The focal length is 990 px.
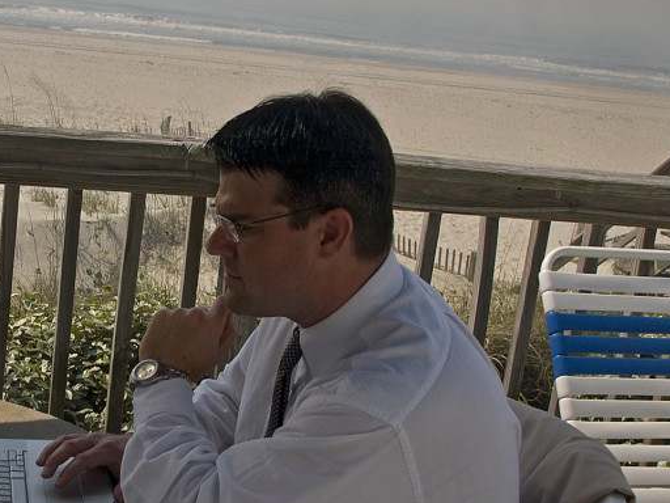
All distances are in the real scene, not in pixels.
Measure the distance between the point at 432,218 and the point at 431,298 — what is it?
1274mm

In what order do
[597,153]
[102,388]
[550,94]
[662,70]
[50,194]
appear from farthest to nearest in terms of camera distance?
1. [662,70]
2. [550,94]
3. [597,153]
4. [50,194]
5. [102,388]

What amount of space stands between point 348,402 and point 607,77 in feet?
150

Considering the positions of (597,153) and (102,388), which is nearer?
(102,388)

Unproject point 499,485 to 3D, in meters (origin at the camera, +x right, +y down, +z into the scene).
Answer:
(0.24, 0.35, 1.47)

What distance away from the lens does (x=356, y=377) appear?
56.4 inches

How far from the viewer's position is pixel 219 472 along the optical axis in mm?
1452

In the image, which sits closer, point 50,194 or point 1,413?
point 1,413

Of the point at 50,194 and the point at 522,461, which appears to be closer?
the point at 522,461

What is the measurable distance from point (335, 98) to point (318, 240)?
0.24 m

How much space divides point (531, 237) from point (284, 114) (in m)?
1.67

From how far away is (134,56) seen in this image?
105 ft

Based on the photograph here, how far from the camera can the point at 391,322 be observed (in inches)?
61.5

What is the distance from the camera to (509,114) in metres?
30.5

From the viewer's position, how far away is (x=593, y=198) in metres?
2.85

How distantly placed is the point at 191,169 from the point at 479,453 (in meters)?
1.46

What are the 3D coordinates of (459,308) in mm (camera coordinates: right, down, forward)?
(845, 386, 6709)

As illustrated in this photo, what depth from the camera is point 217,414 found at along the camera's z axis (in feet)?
6.64

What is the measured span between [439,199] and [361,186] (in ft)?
4.19

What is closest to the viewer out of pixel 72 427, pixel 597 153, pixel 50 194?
pixel 72 427

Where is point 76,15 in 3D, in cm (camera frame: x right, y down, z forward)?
(-1174, -1072, 4473)

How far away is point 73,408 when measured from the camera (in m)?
3.94

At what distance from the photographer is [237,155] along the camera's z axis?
1.56 m
